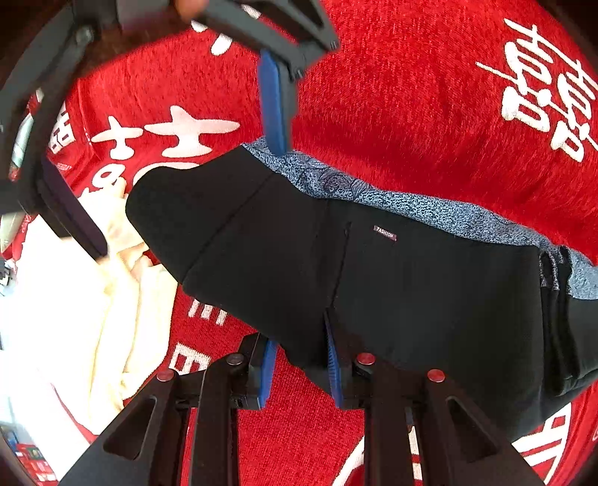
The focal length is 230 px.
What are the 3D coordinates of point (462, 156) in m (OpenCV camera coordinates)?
(0.177, -0.109, 0.193)

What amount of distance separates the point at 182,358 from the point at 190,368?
1.0cm

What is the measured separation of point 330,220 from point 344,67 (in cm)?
15.2

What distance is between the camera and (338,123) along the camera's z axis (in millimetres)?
220

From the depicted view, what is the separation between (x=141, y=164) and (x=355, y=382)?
1.363 feet

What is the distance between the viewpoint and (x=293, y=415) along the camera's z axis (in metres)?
0.136

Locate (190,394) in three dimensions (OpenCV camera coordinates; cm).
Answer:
(-3.8, 4.8, 6.3)

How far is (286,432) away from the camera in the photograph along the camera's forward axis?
0.427 feet

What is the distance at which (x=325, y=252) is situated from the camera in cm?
16.4

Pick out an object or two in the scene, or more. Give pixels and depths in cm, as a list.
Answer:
- red cloth (392, 94): 17.0 cm
- black pants (374, 280): 16.3 cm
- blue-grey patterned waistband (430, 209): 17.7 cm

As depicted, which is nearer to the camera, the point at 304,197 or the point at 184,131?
the point at 304,197

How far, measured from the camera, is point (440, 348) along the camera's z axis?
14.2cm

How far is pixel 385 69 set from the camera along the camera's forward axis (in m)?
0.152

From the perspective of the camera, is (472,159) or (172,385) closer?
(172,385)

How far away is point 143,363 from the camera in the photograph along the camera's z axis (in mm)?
150

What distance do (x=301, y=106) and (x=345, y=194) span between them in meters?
0.118

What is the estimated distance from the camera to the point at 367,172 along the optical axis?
0.261m
